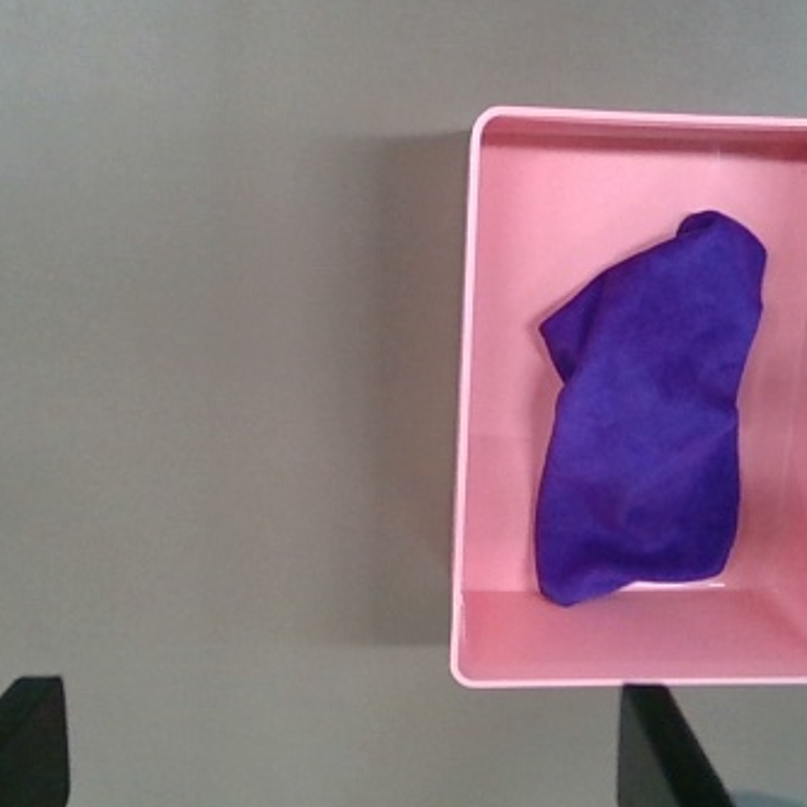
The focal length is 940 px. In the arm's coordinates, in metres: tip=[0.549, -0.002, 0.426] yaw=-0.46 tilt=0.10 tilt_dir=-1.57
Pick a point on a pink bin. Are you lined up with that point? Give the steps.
Pink bin: at (573, 190)
Spot straight below the gripper: (361, 320)
Gap right in the image ≈ 0.130 m
Gap up in the image ≈ 0.079 m
Image right, in the arm's axes = (cos(yaw), sin(yaw)) = (cos(-0.46), sin(-0.46)) = (0.896, -0.444)
Image up, in the arm's axes = (-sin(yaw), cos(yaw)) = (0.444, 0.896)
Move = gap right × image right + gap up × image up = 0.130 × (0.896, -0.444) + 0.079 × (0.444, 0.896) = (0.152, 0.013) m
Goal = tip + move = (0.549, -0.002) + (0.152, 0.013) = (0.701, 0.011) m
Length of the move = √(0.152² + 0.013²) = 0.153 m
Lined up (within 0.02 m)? 0.153 ≥ 0.02, so no
